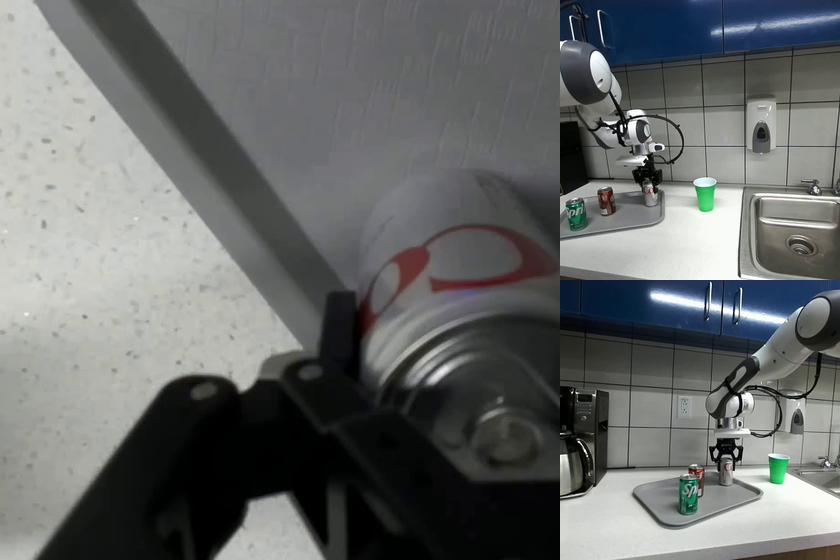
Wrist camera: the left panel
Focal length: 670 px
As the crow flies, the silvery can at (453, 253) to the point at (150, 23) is 11.9 cm.
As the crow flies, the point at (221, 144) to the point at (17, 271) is 9.1 cm.
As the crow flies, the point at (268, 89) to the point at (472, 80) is 6.2 cm.
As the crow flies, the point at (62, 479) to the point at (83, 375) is 5.0 cm.
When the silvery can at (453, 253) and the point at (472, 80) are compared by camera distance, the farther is the point at (472, 80).
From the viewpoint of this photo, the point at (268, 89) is 20.4 cm away.
